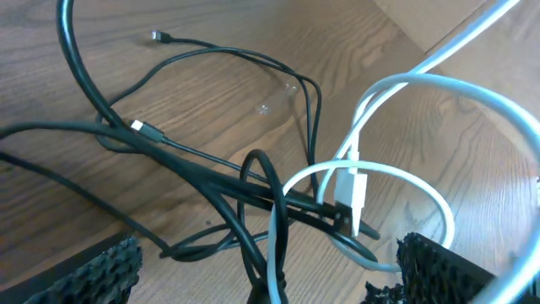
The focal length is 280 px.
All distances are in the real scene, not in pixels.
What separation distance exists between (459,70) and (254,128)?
610 millimetres

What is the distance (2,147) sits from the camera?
203mm

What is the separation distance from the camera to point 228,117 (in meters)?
0.311

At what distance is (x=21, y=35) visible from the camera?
9.78 inches

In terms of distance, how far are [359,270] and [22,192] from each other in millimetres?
307

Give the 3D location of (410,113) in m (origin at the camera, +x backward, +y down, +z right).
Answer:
(-0.506, -0.072, 0.257)

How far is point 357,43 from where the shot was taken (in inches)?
21.34

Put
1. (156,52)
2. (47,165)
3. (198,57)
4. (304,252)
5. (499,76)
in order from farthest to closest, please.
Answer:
1. (499,76)
2. (198,57)
3. (156,52)
4. (304,252)
5. (47,165)

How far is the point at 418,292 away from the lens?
0.285 ft

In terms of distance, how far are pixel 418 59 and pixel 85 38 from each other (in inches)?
26.05

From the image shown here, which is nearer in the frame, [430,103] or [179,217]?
[179,217]

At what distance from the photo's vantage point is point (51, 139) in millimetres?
219

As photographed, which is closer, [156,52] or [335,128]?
[156,52]

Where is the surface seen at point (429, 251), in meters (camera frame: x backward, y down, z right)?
(-0.082, 0.030, 0.047)

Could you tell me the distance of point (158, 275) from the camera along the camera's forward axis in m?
0.209

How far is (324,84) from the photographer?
424 millimetres

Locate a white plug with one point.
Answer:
(352, 190)

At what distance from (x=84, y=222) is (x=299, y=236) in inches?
7.39
